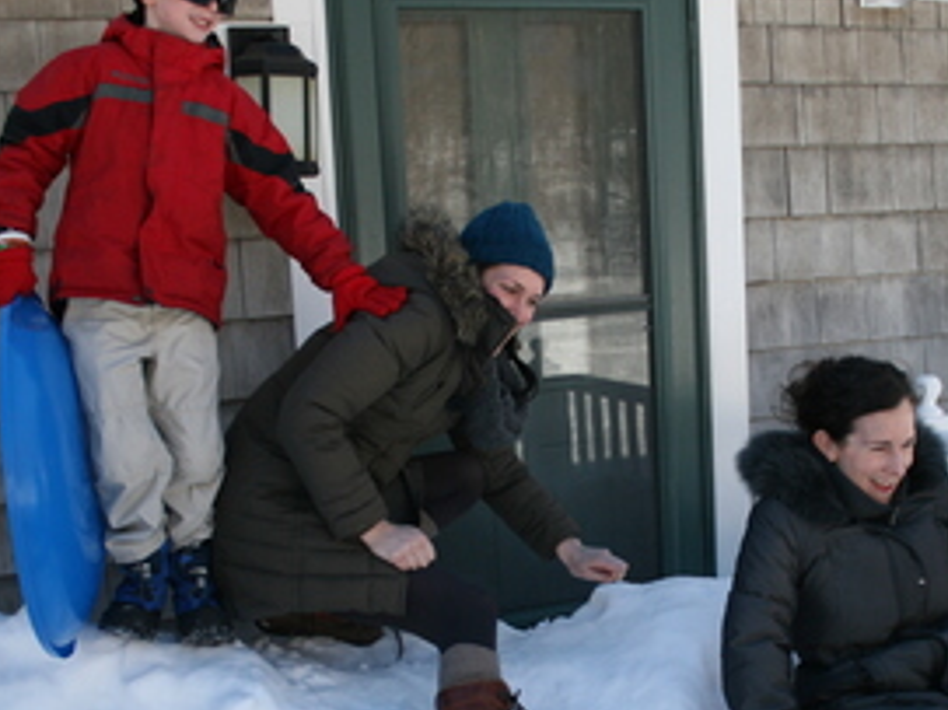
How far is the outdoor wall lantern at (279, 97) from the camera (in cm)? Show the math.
Edge pixels: (225, 32), (319, 167)
Real size ≈ 39.2 cm
Size in the image = sqrt((319 - 225)^2 + (167 - 32)^2) = 165 px
Focal length ≈ 1550 px
Depth = focal length * real size / size in the image = 1550 * 39.2 / 165 = 368.2 cm
